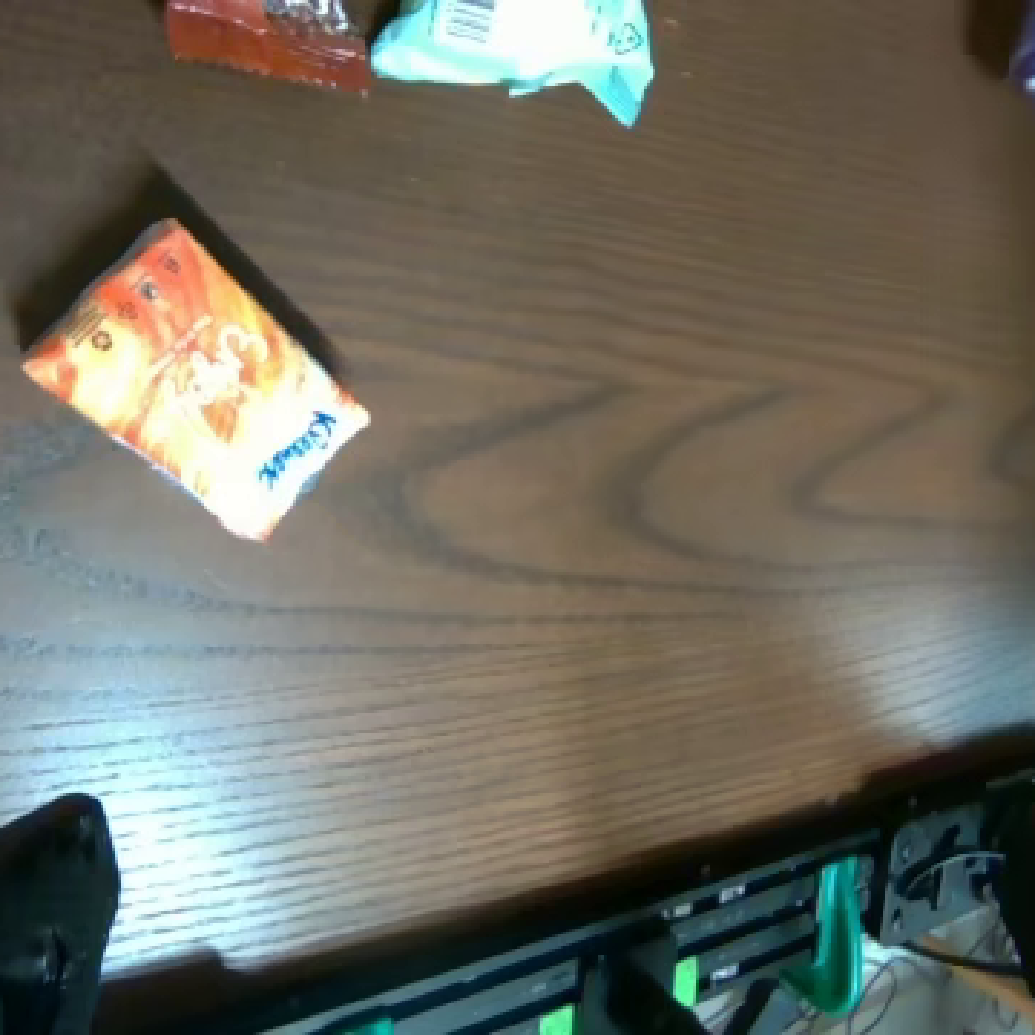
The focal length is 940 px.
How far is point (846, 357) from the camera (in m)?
0.411
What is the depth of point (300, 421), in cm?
25.4
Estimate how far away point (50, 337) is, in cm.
22.4
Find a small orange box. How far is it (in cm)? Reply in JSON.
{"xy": [196, 380], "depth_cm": 23.7}
